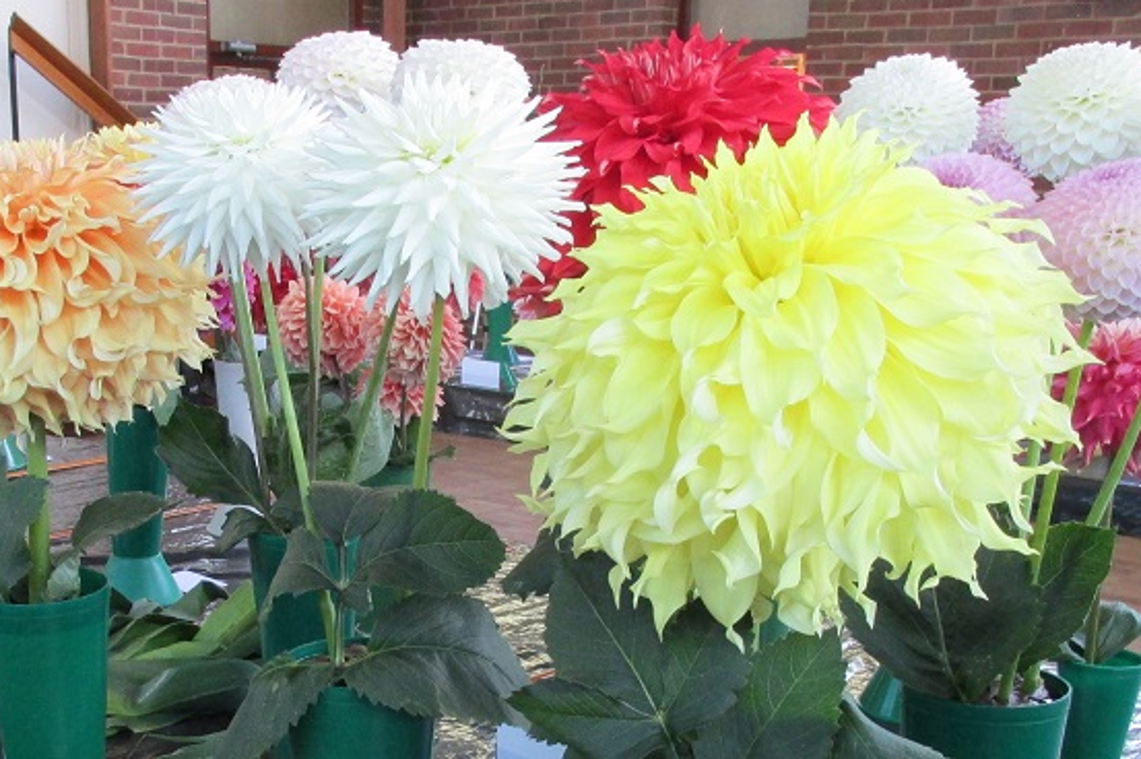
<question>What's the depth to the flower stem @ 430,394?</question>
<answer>1161 mm</answer>
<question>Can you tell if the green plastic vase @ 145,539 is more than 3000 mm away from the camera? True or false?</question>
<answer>false</answer>
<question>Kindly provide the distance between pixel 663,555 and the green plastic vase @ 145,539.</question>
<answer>1123 mm</answer>
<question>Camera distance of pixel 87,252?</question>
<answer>1272 mm</answer>
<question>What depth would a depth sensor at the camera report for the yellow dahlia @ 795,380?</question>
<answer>846 mm</answer>
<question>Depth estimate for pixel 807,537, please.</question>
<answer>858 mm</answer>
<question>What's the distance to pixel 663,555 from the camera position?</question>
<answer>890 mm</answer>
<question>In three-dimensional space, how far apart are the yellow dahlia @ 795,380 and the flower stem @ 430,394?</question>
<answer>363 mm</answer>
